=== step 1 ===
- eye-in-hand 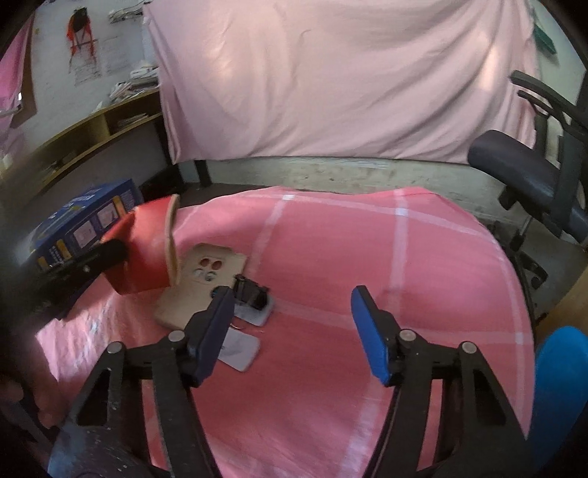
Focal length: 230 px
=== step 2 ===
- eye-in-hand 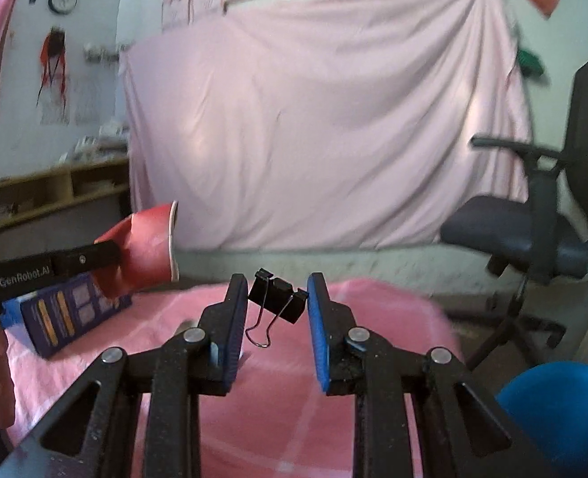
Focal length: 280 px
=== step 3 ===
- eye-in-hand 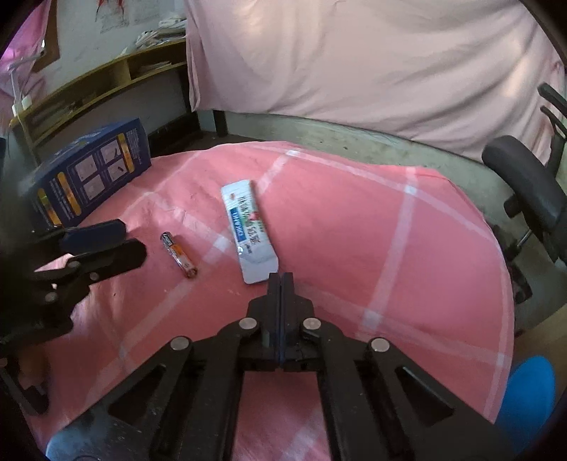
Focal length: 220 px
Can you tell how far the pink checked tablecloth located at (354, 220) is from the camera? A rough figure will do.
13 centimeters
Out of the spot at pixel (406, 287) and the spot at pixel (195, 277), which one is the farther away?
the spot at pixel (195, 277)
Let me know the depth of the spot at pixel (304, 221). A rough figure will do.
14 centimeters
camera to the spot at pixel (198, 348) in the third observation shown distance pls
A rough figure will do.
7 centimeters
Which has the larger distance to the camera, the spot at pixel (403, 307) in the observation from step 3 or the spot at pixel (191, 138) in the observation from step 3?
the spot at pixel (191, 138) in the observation from step 3
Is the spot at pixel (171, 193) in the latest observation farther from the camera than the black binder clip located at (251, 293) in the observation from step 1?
yes
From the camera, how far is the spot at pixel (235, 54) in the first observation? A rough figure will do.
78 centimeters
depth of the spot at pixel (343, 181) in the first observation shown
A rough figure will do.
112 centimeters
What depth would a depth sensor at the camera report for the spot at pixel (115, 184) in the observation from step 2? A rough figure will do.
111 centimeters
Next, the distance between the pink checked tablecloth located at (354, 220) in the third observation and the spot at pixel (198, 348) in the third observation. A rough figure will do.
11 centimeters
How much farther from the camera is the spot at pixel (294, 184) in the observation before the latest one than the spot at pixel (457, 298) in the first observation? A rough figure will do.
102 centimeters
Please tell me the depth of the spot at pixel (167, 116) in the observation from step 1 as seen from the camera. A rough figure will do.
92 centimeters
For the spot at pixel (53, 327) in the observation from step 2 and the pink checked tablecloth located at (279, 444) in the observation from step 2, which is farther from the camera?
the spot at pixel (53, 327) in the observation from step 2
